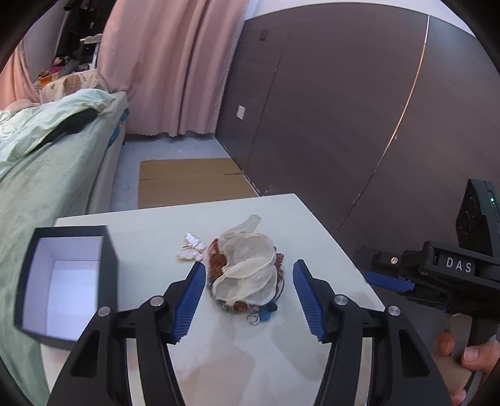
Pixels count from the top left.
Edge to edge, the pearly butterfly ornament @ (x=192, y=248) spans 2.7 centimeters.
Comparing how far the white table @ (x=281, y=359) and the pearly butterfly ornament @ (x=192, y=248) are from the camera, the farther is the pearly butterfly ornament.
